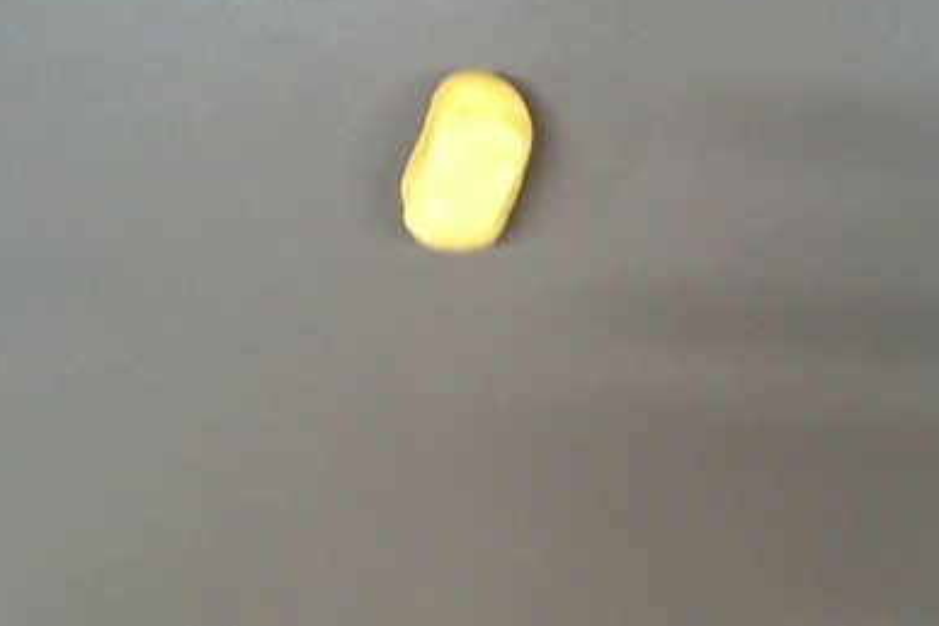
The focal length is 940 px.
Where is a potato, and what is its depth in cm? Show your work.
Location: (467, 163)
Edge pixels: (435, 252), (503, 75)
Apparent span = sqrt((503 - 435)^2 + (252 - 75)^2) = 190 px
Physical span: about 9.5 cm
Distance from the camera = focal length * physical span / apparent span = 940 * 9.5 / 190 = 47.0 cm
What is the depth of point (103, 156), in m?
0.51
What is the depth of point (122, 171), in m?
0.51
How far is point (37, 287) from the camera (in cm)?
53.5
